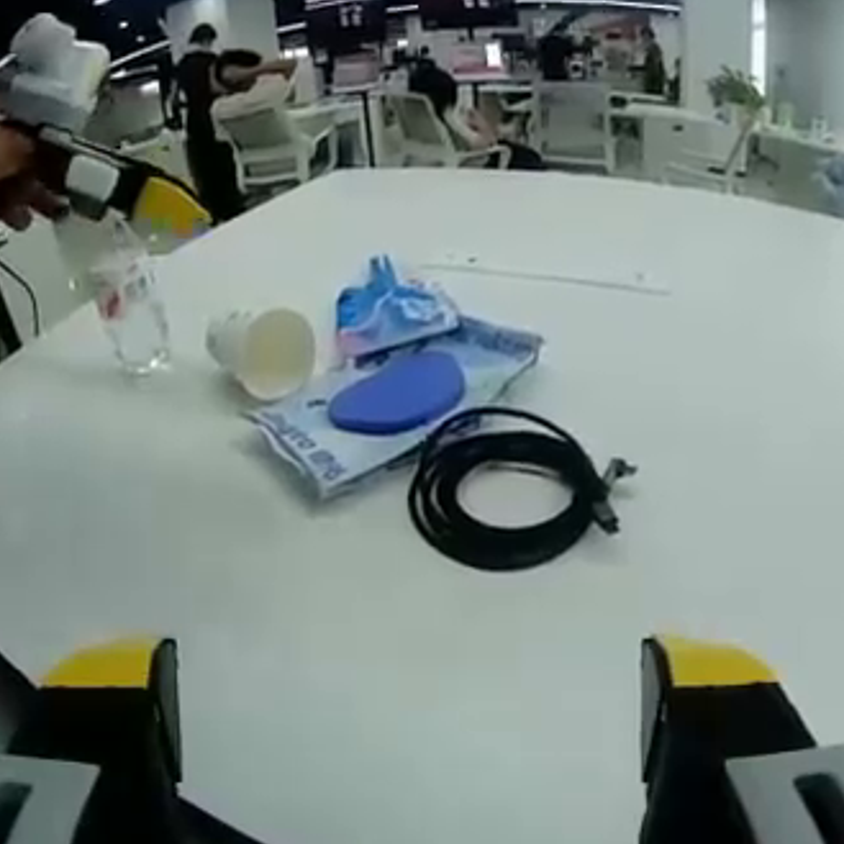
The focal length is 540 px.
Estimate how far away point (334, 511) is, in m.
0.316
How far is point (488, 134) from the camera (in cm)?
243.9
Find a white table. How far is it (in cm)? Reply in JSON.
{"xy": [809, 452], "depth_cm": 30.8}
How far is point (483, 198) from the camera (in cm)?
88.7
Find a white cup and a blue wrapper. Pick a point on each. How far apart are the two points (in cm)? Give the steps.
White cup: at (268, 347), depth ≈ 40.2 cm
Blue wrapper: at (391, 306), depth ≈ 43.3 cm
Offset in the image plane ≈ 10.0 cm
Depth offset = 43.3 - 40.2 = 3.1 cm
Straight-line distance = sqrt(offset in the image plane^2 + depth offset^2) = sqrt(10.0^2 + 3.1^2) = 10.5 cm
